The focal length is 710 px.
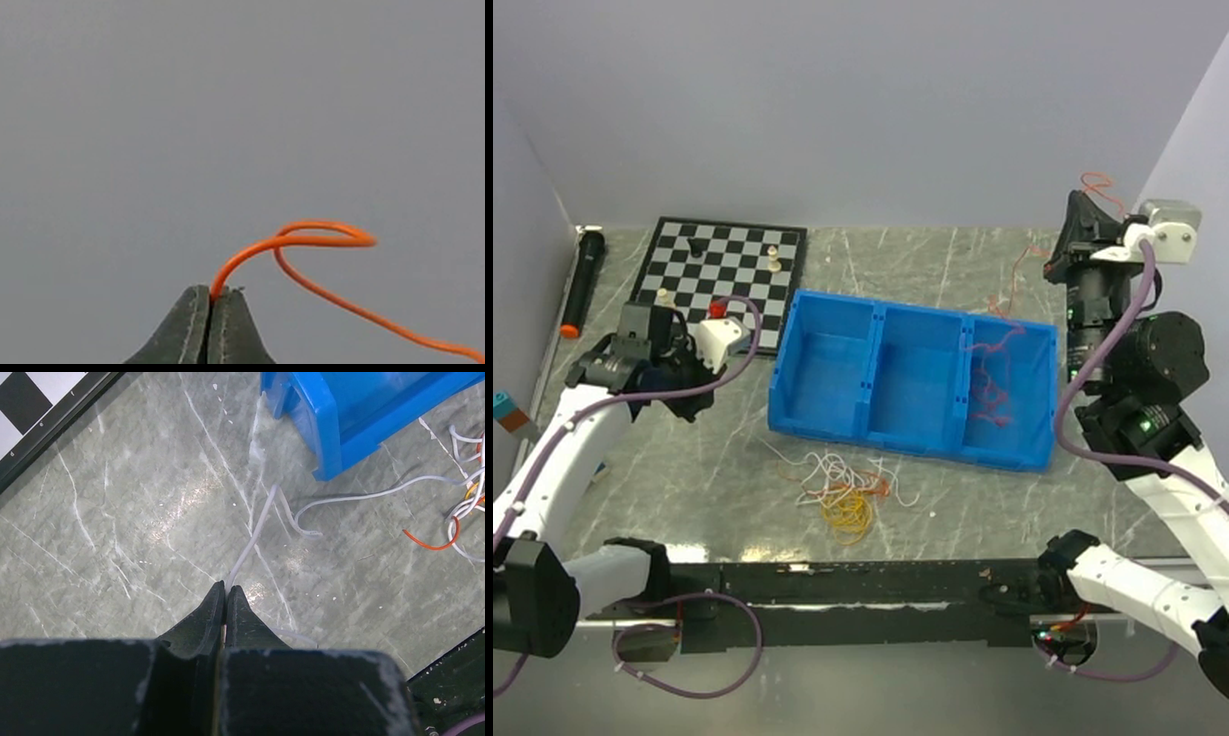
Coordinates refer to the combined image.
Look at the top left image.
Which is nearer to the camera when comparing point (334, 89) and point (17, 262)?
point (334, 89)

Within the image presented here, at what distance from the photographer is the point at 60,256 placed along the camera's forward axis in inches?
26.43

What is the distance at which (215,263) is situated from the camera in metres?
0.67

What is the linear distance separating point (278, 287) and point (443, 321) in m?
0.17

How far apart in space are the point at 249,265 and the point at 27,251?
211 millimetres

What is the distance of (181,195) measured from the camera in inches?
25.51

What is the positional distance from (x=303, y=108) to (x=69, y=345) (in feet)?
1.09

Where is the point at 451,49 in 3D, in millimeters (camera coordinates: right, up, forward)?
(175, 110, 599)

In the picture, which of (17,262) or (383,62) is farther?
(17,262)

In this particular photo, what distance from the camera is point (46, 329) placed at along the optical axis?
0.70m

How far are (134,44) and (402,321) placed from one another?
1.208 ft

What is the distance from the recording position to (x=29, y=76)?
0.61m

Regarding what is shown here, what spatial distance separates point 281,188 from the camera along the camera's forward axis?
645mm

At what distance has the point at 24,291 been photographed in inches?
26.97

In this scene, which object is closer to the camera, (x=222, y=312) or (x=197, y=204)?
(x=222, y=312)

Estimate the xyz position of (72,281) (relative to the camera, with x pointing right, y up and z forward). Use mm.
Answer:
(-164, -97, 680)

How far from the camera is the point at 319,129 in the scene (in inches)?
24.60

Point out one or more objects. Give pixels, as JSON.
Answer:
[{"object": "red-orange cable", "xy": [372, 317]}]
